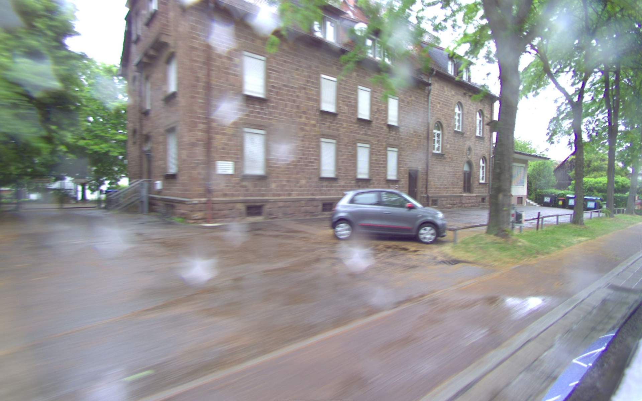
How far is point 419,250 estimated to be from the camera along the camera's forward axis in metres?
8.52

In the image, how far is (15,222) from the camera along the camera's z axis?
12.1 metres

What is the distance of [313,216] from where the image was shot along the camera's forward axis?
16.4m

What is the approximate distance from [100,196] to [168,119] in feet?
28.6

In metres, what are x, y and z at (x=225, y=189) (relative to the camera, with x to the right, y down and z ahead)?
(-3.71, -0.29, 13.52)

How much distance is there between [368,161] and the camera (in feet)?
62.7

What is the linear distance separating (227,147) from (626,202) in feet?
125

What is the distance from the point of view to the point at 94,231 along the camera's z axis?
10.1 metres

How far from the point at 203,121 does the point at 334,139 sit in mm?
6962

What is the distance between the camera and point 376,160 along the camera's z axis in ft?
64.2

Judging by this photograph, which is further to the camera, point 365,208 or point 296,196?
point 296,196

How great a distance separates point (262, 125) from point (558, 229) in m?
12.8

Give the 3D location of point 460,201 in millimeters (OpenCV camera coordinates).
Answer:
(11303, 368, 26103)

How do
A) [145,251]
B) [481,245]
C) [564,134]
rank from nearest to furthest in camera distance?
[145,251]
[481,245]
[564,134]

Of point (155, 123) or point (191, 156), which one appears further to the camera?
point (155, 123)

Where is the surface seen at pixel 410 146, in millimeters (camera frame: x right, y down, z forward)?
(6091, -3133, 21684)

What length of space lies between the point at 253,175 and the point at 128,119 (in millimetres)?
11731

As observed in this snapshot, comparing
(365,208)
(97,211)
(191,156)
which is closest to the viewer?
(365,208)

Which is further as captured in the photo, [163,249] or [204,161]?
[204,161]

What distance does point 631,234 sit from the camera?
13.6 m

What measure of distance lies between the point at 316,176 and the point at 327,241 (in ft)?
24.8

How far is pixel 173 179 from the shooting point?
46.2ft

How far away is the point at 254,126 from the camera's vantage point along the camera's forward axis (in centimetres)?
1428
